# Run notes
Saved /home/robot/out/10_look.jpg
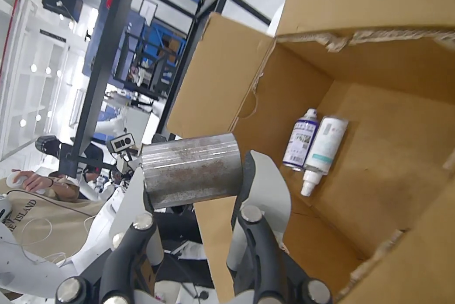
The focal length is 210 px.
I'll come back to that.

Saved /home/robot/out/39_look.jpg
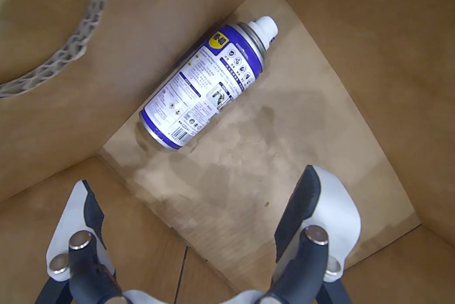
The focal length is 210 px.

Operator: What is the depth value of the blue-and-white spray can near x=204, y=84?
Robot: ~14.8 centimetres.
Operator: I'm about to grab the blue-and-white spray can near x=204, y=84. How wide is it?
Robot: ~4.8 centimetres.
